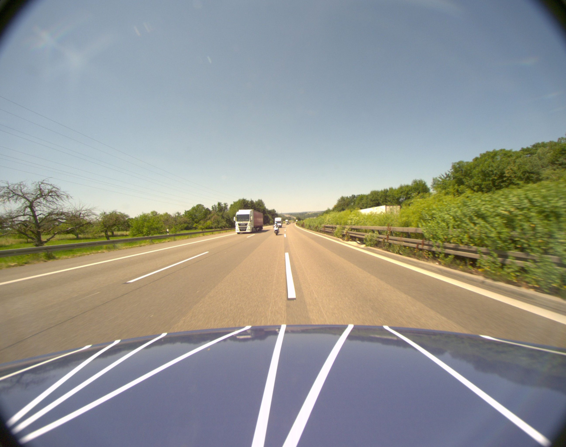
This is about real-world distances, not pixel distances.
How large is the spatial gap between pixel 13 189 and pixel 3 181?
7.44 ft

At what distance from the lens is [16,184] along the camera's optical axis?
2260 centimetres

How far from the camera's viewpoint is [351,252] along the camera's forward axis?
35.4 ft

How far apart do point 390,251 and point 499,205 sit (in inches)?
181

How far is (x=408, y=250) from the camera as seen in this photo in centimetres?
777

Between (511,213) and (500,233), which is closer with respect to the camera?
(500,233)

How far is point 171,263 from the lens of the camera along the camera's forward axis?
9030mm

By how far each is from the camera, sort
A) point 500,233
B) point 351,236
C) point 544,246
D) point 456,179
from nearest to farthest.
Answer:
1. point 544,246
2. point 500,233
3. point 351,236
4. point 456,179

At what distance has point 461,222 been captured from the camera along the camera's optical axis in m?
5.53

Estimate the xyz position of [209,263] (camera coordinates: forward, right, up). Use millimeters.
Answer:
(8651, -3235, -1644)

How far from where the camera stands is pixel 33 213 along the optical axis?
23.8 m

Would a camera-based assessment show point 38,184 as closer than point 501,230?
No

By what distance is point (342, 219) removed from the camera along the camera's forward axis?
57.3 ft

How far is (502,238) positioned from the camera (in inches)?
175

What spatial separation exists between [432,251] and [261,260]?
6.46 meters

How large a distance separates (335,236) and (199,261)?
1257cm

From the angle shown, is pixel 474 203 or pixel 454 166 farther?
pixel 454 166

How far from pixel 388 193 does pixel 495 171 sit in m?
29.2

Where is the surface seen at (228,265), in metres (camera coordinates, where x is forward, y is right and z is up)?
(8.04, -2.27, -1.62)

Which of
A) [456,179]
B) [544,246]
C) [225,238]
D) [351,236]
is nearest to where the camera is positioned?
[544,246]

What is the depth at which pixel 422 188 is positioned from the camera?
152 ft

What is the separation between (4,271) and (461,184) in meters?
53.4

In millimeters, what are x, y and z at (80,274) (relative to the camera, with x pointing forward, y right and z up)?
(7437, -7614, -1837)
